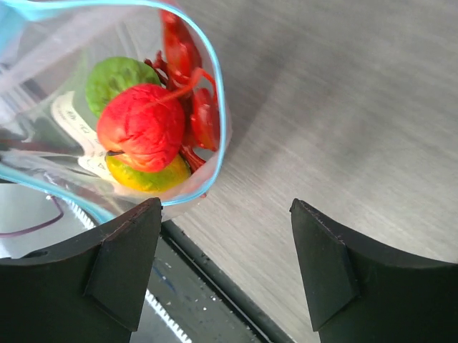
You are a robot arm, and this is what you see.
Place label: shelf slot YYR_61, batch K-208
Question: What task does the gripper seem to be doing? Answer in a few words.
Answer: handling a container of colourful items

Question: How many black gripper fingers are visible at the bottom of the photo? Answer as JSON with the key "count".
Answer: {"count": 2}

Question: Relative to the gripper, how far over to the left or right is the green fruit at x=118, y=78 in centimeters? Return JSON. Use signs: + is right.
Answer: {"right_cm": -9.1}

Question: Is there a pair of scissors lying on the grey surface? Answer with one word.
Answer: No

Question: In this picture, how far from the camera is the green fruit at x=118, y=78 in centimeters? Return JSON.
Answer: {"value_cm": 23.3}

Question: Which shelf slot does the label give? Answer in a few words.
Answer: YYR_61

